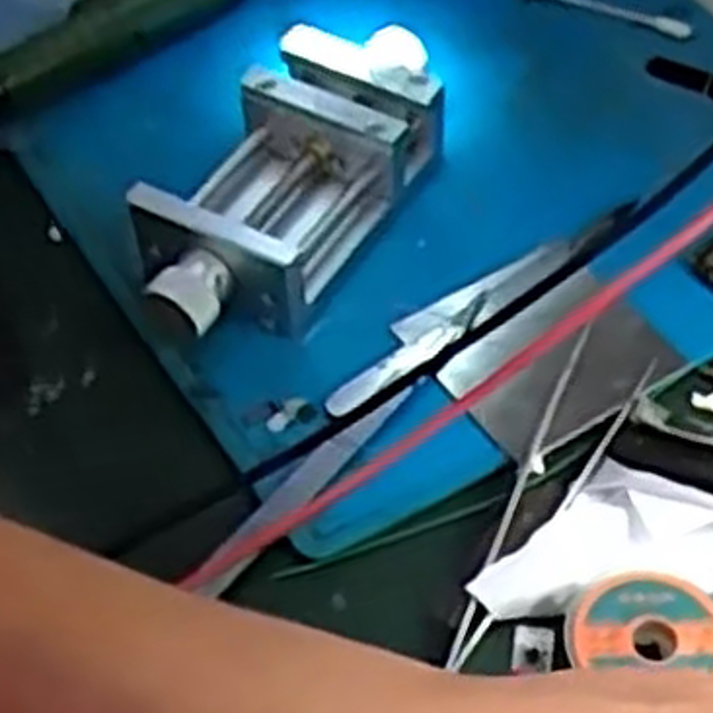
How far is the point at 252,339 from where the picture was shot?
430 millimetres

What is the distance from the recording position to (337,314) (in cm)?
43.5

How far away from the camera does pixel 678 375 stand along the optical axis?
0.415 metres

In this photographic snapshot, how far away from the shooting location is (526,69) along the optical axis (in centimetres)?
51.7

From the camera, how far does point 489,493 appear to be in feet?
1.275

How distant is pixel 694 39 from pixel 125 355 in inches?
9.64

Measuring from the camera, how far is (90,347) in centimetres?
43.0

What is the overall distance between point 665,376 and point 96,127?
0.213 m

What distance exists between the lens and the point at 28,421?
41.9 centimetres

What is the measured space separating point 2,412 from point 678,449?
0.649 feet

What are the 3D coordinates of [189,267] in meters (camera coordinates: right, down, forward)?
(-0.048, -0.025, 0.419)

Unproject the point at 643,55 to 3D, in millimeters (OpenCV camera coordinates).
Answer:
(106, -110, 513)

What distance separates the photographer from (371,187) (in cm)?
45.6

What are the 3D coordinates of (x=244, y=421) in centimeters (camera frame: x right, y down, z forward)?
(-3.3, 2.0, 41.2)

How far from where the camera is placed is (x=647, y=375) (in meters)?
0.412

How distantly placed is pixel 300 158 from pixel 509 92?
93 millimetres

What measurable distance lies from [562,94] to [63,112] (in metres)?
0.176

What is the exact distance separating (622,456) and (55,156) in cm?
22.0
